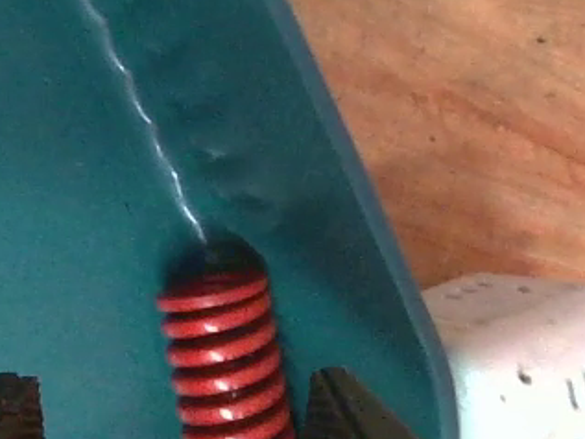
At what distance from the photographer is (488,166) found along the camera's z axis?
0.874ft

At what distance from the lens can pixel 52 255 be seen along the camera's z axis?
0.182 m

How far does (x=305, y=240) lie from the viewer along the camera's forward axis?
6.82 inches

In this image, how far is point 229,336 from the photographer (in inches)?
7.11

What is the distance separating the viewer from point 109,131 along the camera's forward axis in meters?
0.188

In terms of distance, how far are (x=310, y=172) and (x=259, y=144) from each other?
1.6 centimetres

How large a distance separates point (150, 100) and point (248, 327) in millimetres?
65

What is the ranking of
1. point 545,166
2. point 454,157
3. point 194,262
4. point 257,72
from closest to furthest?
1. point 257,72
2. point 194,262
3. point 454,157
4. point 545,166

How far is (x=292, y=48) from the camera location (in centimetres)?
14.5

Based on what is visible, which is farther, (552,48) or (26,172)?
(552,48)

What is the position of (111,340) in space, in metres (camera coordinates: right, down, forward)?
(-0.049, 0.032, 0.191)

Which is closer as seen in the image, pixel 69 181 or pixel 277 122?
pixel 277 122

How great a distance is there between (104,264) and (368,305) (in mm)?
70

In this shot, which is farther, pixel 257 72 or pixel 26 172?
pixel 26 172

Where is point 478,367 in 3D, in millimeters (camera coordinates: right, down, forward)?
(44, 35, 187)

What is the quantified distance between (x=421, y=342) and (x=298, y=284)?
3.5 cm

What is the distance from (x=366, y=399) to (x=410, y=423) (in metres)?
0.093

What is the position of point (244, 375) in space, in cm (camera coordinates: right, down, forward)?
(-1.2, 3.8, 18.2)

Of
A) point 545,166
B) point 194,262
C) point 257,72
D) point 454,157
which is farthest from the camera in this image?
point 545,166

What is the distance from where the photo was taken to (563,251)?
0.939 ft

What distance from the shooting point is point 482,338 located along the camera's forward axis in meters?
0.194

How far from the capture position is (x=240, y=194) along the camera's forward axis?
18.3 centimetres

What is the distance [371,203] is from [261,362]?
0.177 ft
